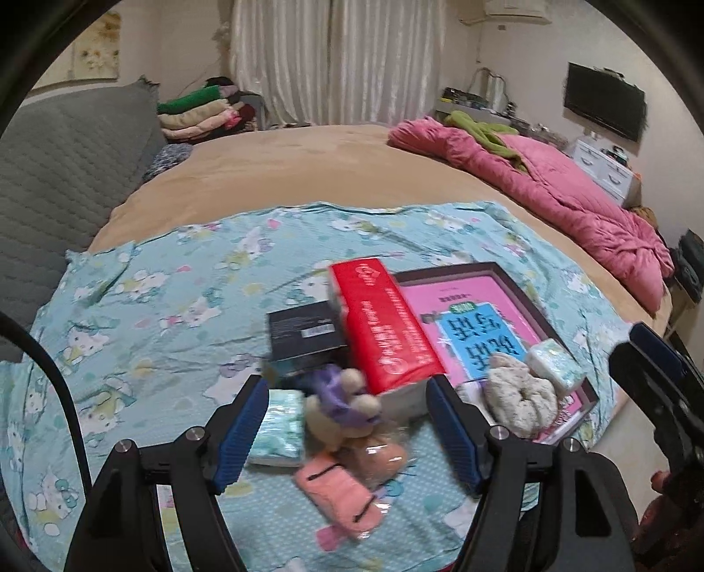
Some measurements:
Prompt: depth of the spot at pixel <329, 111>
Roughly is fine.
Response: 2238 mm

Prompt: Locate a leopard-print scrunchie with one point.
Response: not found

Prompt: Check whether the spot at pixel <331, 245> lies at a greater depth than the blue-white pack at <277, 431>. Reply YES or NO.
Response: YES

Prompt: Where in the image do you see a small tissue pack, and how far from the camera (in mm)?
Response: <556, 365>, 239 mm

Prompt: For the tan bed at <308, 176> and the spot at pixel <558, 333>, whose distance to the camera is larger?
Response: the tan bed at <308, 176>

Prompt: Does the photo show a pink pouch? Reply YES or NO.
Response: YES

